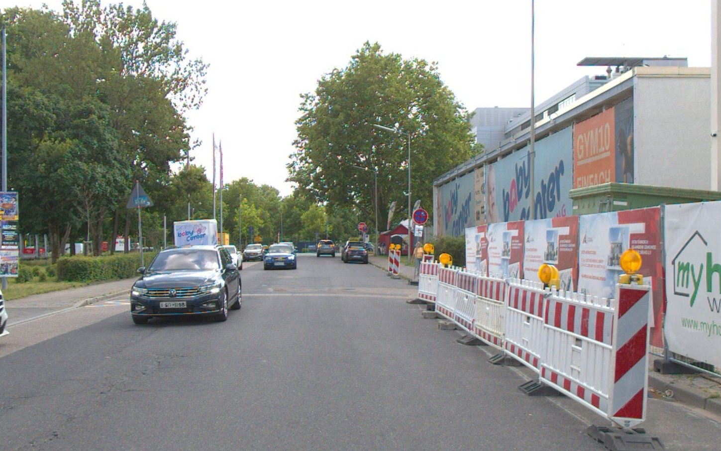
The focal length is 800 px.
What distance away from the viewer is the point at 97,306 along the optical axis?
2172 centimetres

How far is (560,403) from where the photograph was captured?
8.11 meters

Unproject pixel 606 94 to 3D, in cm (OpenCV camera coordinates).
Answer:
(959, -485, 3157)

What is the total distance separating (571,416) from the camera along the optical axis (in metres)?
7.57

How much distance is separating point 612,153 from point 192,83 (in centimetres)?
3679

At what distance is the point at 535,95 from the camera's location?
2314 centimetres

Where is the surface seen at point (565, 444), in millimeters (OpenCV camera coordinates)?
(1696, 1724, 6637)

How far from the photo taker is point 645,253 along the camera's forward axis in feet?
35.3

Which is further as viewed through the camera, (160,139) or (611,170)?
(160,139)

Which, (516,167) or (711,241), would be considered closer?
(711,241)

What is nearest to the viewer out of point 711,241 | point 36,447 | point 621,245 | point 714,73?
point 36,447

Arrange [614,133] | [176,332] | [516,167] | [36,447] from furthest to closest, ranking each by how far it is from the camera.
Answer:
[516,167] → [614,133] → [176,332] → [36,447]

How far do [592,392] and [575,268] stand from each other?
220 inches

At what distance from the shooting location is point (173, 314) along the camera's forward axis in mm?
15430

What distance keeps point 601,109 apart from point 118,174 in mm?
32250

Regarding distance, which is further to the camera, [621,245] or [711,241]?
[621,245]

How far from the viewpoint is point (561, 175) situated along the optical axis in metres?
38.4

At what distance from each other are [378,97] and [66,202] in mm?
35615

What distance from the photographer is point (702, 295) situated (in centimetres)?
910

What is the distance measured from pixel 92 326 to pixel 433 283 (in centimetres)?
846

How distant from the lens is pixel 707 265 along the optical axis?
8.92 metres

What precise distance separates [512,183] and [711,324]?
3930 cm

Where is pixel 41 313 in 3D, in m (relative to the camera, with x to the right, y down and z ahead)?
(-7.99, 2.11, 19.95)
